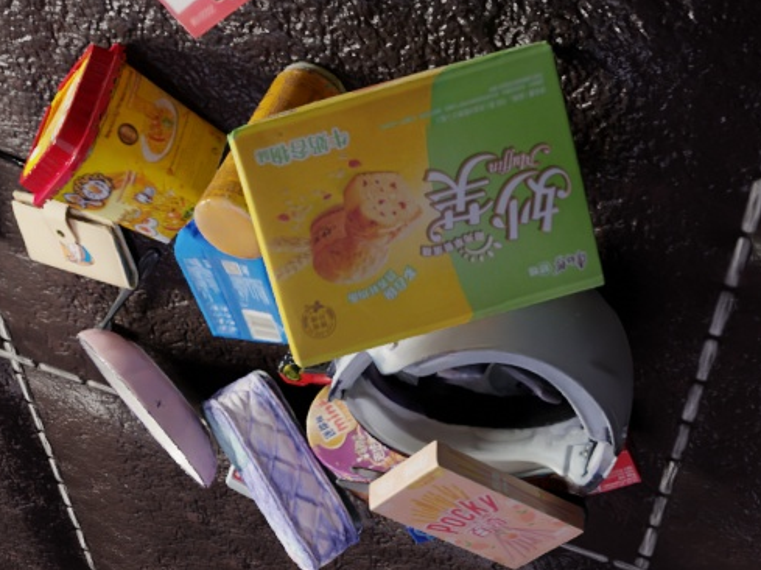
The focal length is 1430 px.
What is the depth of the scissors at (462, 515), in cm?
119.3
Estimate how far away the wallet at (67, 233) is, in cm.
129.6
